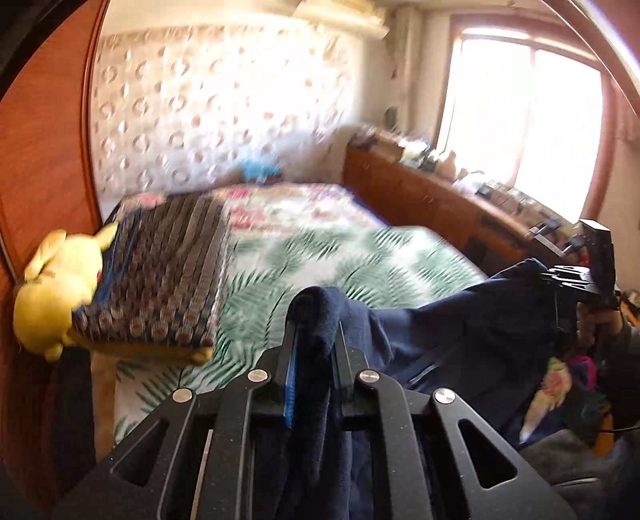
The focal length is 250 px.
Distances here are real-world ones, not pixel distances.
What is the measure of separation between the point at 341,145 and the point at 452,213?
1.215 metres

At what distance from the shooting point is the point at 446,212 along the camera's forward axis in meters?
1.349

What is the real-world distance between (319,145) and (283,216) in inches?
46.65

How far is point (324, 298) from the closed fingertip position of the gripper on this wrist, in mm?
31

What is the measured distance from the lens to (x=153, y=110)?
1.221 metres

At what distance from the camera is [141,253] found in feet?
0.863

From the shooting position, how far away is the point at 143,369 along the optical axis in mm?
202

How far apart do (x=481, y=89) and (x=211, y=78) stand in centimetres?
201.4

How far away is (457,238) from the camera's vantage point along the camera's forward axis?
131.4 centimetres

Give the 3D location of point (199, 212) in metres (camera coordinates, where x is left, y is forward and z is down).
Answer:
(0.174, 0.340, -0.086)

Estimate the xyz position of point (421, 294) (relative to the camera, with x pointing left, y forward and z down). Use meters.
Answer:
(-0.172, 0.371, 0.041)

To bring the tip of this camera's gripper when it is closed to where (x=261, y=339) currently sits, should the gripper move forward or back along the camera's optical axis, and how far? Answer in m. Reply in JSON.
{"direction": "forward", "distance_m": 0.137}

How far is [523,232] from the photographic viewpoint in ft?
3.005

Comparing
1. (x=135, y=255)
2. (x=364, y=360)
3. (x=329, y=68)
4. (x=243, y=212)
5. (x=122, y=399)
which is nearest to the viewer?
(x=364, y=360)

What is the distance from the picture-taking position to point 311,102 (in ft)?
5.562

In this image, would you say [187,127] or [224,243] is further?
[187,127]

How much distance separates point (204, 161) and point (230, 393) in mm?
2003

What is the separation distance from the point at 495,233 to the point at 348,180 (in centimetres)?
143.4

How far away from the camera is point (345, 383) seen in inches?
2.84

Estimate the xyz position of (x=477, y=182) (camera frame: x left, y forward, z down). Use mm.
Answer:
(-1077, 1302, -575)

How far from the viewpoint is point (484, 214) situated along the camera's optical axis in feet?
3.660

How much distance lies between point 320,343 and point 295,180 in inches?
83.87

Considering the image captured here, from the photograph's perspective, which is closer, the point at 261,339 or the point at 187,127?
the point at 261,339

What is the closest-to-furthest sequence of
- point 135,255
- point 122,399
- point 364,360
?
point 364,360 < point 122,399 < point 135,255

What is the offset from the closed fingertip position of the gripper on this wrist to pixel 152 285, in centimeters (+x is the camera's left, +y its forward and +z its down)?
(17.3, 9.2, -1.7)

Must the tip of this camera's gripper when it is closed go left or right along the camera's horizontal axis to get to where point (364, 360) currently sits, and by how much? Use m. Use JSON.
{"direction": "right", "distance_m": 0.018}

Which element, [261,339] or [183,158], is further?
[183,158]
